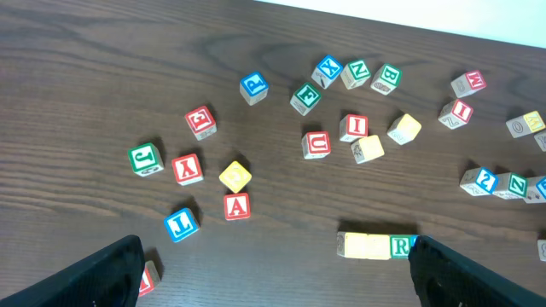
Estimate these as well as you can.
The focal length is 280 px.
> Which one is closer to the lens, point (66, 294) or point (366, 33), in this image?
point (66, 294)
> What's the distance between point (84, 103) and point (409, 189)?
47.3 cm
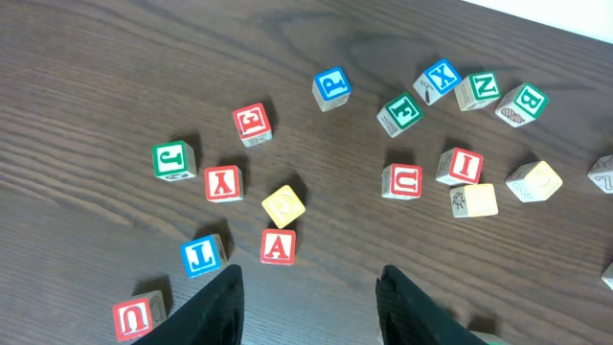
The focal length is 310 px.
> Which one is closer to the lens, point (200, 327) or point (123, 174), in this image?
point (200, 327)
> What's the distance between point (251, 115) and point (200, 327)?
25.3 cm
